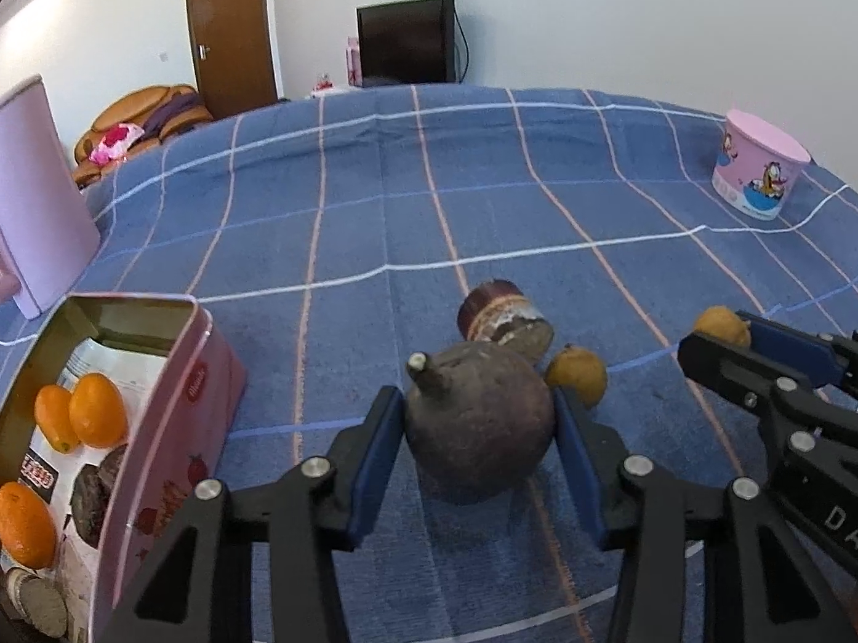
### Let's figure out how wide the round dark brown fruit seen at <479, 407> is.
Roughly 4.4cm.

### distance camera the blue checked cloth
Roughly 24.4cm.

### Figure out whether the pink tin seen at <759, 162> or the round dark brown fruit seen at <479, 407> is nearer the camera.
The round dark brown fruit.

